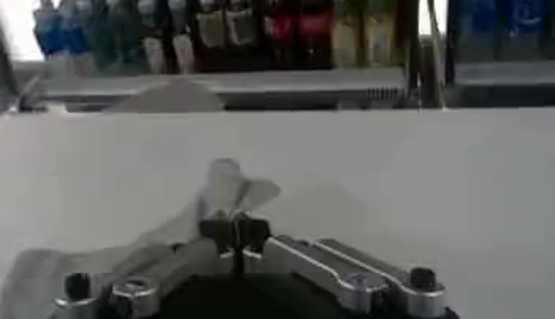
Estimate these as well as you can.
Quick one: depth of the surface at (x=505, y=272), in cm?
23.2

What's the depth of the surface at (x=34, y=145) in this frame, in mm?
352

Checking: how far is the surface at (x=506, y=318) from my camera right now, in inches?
8.5

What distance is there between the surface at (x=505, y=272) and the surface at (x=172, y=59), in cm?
106.2

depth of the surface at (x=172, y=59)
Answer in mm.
1199

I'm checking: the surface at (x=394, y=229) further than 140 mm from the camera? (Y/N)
Y

